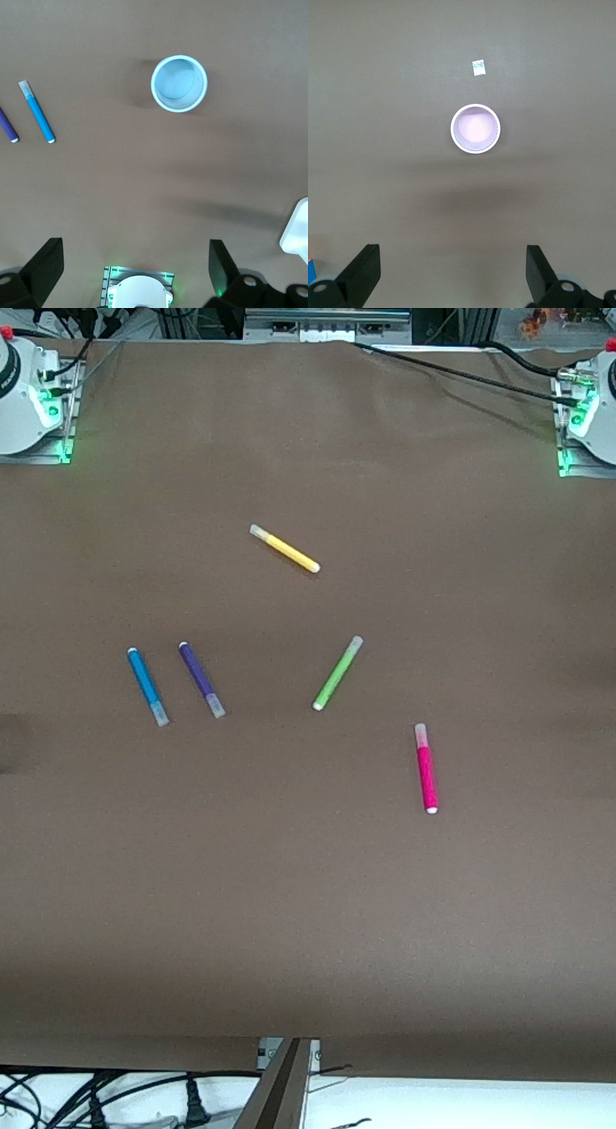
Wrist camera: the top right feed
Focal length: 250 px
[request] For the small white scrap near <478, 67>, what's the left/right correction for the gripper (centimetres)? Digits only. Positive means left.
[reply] -2.9
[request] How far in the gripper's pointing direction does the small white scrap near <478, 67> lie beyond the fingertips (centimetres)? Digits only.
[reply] 37.4
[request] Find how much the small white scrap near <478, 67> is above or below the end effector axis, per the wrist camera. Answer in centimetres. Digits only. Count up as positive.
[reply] 21.6
